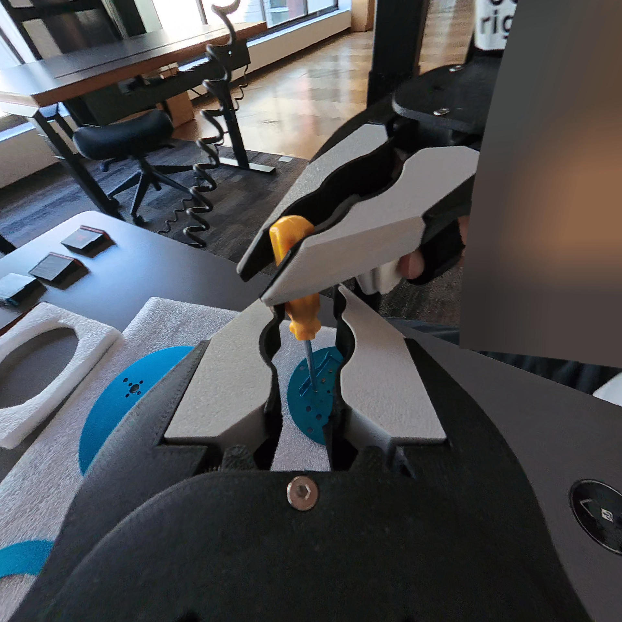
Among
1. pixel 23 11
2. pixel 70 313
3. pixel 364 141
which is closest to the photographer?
pixel 364 141

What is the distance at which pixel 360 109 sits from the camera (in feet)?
8.557

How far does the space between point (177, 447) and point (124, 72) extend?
1.396 meters

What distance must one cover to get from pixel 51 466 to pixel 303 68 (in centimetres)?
519.7

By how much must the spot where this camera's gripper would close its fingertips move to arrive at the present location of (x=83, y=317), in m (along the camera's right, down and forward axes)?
(-0.238, 0.021, 0.121)

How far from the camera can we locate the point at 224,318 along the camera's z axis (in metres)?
0.265

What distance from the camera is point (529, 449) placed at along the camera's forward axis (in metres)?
0.174

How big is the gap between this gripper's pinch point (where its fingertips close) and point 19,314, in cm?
37.4

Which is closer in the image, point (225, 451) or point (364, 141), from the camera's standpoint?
point (225, 451)

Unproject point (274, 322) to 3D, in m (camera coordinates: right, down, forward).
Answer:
(-0.015, 0.005, 0.104)

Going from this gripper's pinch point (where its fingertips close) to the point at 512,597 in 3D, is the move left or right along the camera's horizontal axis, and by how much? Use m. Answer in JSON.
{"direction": "right", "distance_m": 0.030}

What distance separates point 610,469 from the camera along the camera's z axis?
163 mm

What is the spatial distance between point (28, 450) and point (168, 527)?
0.863 feet

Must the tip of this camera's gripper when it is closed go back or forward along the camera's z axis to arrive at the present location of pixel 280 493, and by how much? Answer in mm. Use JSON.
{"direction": "back", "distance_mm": 103}

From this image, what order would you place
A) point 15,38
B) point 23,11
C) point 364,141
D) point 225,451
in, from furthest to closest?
1. point 15,38
2. point 23,11
3. point 364,141
4. point 225,451

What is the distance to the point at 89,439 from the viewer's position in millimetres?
204

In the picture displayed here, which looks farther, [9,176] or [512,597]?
[9,176]

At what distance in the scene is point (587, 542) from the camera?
0.476ft

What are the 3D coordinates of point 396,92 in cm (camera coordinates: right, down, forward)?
(4.4, -11.3, 13.5)

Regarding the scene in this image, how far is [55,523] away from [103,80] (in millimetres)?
1295

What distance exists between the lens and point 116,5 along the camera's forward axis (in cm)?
212.3

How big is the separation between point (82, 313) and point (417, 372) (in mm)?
365

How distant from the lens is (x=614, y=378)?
27.5cm

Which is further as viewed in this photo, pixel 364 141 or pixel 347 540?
pixel 364 141

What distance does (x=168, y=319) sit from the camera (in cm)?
27.3

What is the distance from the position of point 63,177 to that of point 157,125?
1513 mm

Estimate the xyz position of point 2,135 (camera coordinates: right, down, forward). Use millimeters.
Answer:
(-2479, -1409, 2096)
